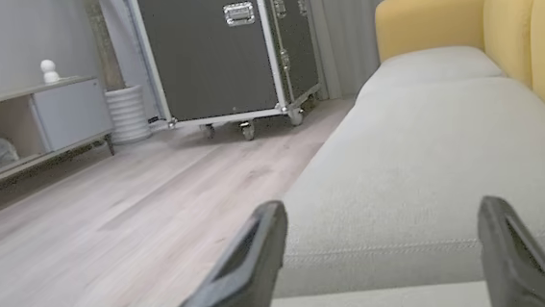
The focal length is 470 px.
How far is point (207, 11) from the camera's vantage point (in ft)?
8.742

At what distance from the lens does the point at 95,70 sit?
11.752 feet

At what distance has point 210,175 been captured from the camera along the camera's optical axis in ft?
7.535

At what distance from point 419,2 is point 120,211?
183.6 centimetres

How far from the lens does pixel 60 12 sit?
3.376 m

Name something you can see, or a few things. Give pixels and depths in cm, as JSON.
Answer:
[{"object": "black wheeled case", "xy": [212, 5], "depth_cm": 264.5}]

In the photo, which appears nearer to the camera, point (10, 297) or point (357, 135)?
point (357, 135)

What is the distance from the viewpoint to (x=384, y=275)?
562 mm

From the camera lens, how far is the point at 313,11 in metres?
3.522

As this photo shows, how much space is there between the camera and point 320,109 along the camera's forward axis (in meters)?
3.256

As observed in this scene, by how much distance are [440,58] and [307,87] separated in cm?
116.7

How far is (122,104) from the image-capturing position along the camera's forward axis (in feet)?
11.043

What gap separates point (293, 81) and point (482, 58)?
1.205 meters

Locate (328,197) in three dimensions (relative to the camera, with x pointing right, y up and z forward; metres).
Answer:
(0.082, -0.066, 0.702)

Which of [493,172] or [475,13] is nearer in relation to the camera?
[493,172]

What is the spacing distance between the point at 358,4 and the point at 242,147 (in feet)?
5.034

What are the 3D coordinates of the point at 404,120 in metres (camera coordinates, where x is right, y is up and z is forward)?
(0.289, 0.074, 1.026)

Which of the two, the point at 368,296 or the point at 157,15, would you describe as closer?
the point at 368,296
